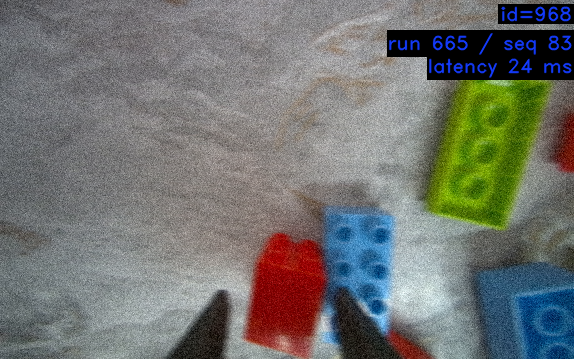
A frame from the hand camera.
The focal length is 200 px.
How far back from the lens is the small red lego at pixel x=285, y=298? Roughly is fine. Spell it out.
nine centimetres

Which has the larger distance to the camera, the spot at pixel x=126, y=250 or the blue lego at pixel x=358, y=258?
the spot at pixel x=126, y=250

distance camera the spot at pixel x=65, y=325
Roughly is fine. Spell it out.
fifteen centimetres

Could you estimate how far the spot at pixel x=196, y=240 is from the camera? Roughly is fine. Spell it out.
thirteen centimetres

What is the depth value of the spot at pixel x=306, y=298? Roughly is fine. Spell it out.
nine centimetres

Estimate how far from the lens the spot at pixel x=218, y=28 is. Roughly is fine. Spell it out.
eleven centimetres

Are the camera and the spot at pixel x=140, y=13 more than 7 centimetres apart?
yes

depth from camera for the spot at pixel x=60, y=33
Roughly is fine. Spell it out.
thirteen centimetres

